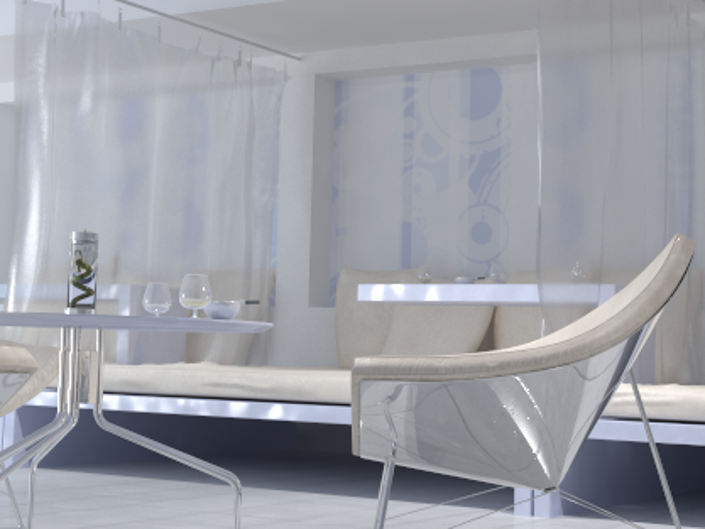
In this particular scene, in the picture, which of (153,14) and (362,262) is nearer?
(153,14)

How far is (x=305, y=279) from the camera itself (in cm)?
753

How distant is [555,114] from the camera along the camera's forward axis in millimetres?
4819

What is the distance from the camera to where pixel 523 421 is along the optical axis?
2970mm

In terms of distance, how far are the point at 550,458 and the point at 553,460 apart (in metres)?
0.01

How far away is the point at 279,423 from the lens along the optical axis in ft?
24.1

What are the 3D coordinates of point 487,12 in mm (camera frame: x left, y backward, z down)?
(-601, -6641, -1121)

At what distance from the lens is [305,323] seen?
751cm

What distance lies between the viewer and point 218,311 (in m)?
3.17

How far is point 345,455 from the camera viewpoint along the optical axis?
23.4 ft

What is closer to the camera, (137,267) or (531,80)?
(137,267)

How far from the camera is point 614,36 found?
5.32 m

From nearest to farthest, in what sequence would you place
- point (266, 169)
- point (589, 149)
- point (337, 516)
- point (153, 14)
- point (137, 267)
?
point (337, 516) → point (589, 149) → point (137, 267) → point (153, 14) → point (266, 169)

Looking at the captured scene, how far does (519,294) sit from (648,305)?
2.52 meters

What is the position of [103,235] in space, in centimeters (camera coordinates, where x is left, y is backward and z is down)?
(105, -632, -12)

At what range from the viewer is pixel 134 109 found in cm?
646

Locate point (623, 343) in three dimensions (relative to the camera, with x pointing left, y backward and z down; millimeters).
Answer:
(-531, -2992, 154)

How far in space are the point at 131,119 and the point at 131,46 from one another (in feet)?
1.05

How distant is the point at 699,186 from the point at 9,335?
281 centimetres

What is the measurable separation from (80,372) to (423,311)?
390 centimetres

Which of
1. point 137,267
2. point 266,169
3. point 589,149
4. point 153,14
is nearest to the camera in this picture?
point 589,149

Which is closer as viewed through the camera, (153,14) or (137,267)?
(137,267)

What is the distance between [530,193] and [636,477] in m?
2.17
